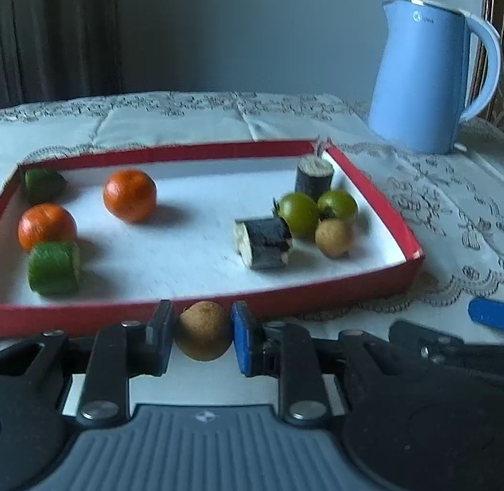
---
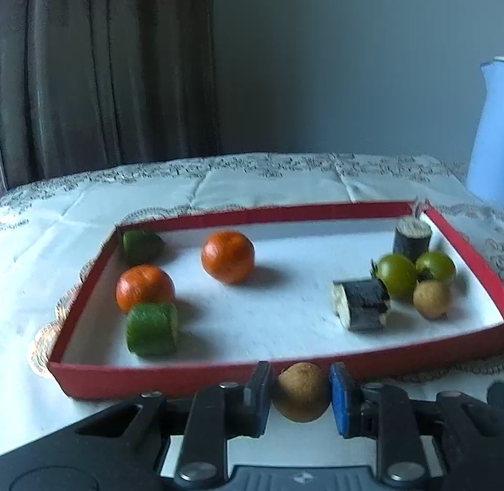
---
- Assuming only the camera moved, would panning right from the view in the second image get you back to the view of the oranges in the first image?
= yes
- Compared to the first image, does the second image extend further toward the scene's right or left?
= left
